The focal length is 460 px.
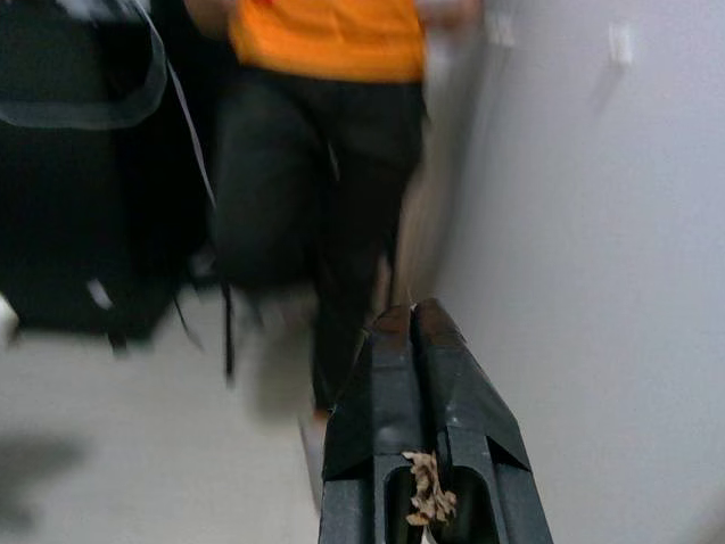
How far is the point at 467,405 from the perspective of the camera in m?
0.069

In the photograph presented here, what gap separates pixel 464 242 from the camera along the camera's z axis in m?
1.036

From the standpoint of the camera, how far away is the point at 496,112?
2.971 feet

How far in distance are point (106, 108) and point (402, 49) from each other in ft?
2.029

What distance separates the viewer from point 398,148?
773 mm

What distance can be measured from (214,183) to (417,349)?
73.1 cm

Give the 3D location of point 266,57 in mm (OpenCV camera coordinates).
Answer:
(-144, -323, 693)

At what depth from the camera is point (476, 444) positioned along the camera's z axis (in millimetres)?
65

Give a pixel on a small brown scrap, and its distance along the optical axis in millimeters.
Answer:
(427, 491), 62 millimeters

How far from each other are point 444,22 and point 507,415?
2.545 ft

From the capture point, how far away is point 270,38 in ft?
2.251

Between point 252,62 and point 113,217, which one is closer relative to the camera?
point 252,62

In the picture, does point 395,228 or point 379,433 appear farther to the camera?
point 395,228

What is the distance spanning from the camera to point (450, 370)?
0.074 metres

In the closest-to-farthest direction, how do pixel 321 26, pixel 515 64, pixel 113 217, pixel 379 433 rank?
pixel 379 433 < pixel 321 26 < pixel 515 64 < pixel 113 217

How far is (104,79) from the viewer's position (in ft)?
2.992

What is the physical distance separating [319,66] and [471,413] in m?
0.720

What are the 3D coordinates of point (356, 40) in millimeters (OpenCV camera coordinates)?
(-9, -353, 700)
